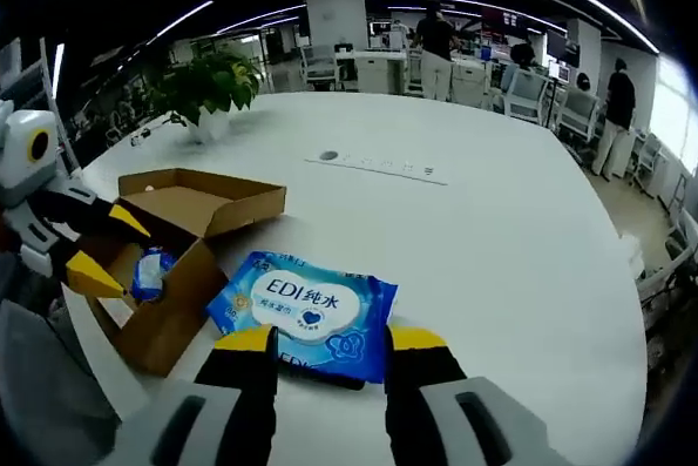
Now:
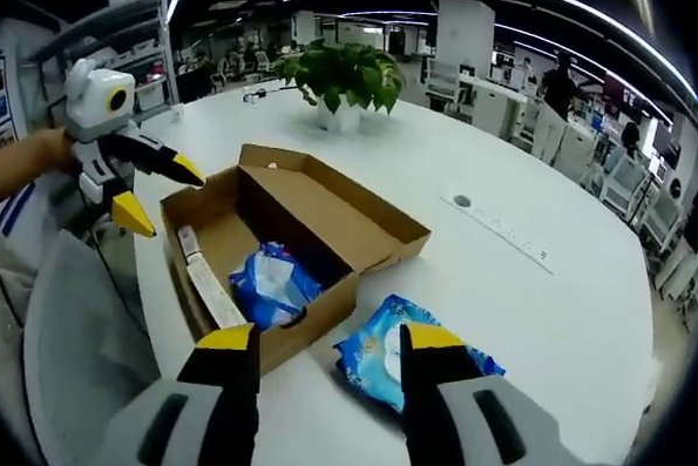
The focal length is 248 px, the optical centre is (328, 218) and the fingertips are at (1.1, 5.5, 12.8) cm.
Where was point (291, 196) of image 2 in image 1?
[164, 206]
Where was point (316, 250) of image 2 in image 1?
[183, 240]
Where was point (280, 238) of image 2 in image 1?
[160, 243]
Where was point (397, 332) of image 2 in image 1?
[263, 284]
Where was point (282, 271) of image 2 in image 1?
[154, 263]
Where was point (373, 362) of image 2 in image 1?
[246, 316]
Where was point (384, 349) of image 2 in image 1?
[251, 300]
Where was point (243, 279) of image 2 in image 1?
[131, 284]
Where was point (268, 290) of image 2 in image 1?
[147, 283]
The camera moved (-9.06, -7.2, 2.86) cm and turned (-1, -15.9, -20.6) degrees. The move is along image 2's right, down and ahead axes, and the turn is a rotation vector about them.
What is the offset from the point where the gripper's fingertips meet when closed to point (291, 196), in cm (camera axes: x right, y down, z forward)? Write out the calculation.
In image 1: (164, 206)
Lens distortion: too large to triangulate
Depth ≈ 35.3 cm
Right of the camera = (x - centre x) × depth / focal length = (291 - 328) × 35.3 / 248 = -5.3 cm
Down from the camera = (y - centre y) × depth / focal length = (196 - 218) × 35.3 / 248 = -3.1 cm
Offset = (right, down, depth) - fingertips = (-5.3, -3.1, 35.3) - (1.1, 5.5, 12.8) = (-6.4, -8.6, 22.5) cm
Is that point where the fingertips would close? no
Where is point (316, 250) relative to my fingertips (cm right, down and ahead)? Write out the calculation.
In image 1: (183, 240)
Lens distortion: too large to triangulate
Depth ≈ 27.9 cm
Right of the camera = (x - centre x) × depth / focal length = (316 - 328) × 27.9 / 248 = -1.3 cm
Down from the camera = (y - centre y) × depth / focal length = (250 - 218) × 27.9 / 248 = 3.6 cm
Offset = (right, down, depth) - fingertips = (-1.3, 3.6, 27.9) - (1.1, 5.5, 12.8) = (-2.4, -1.9, 15.1) cm
Is that point where the fingertips would close? no
